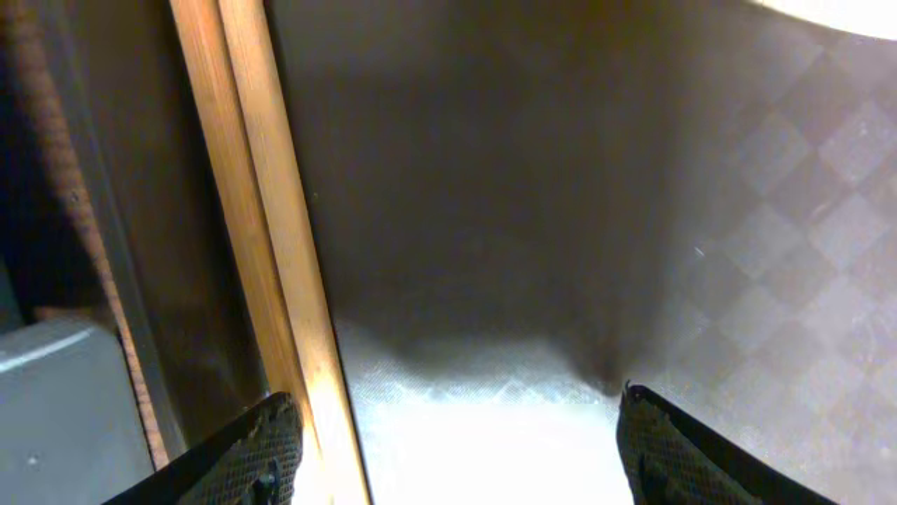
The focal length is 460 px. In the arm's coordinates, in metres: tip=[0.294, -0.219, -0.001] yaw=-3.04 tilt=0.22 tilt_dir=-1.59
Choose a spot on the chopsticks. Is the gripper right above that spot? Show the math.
Chopsticks: pixel (290, 211)
Where the gripper would land: (447, 395)
Error right in the picture ≈ -0.031 m
Error up in the picture ≈ 0.042 m
Picture right, in the arm's axes = (cos(yaw), sin(yaw)) = (cos(-3.04), sin(-3.04)) = (-0.995, -0.101)
Picture up, in the arm's axes = (-sin(yaw), cos(yaw)) = (0.101, -0.995)
Move = error right × picture right + error up × picture up = -0.031 × (-0.995, -0.101) + 0.042 × (0.101, -0.995) = (0.035, -0.039) m
Target = tip + move = (0.294, -0.219) + (0.035, -0.039) = (0.329, -0.258) m
Length of the move = √(0.035² + (-0.039)²) = 0.052 m
Lined up (within 0.02 m)? 0.052 ≥ 0.02, so no
